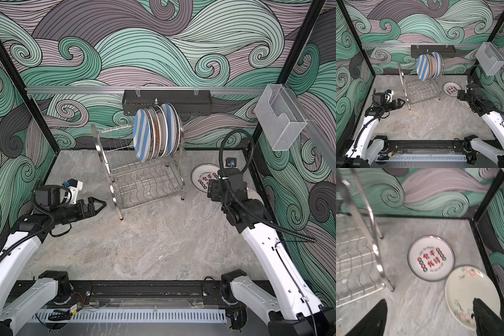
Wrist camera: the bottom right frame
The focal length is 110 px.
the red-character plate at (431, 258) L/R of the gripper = right
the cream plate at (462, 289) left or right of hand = right
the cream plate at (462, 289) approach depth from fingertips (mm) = 226
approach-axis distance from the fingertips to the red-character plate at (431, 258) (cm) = 32.3
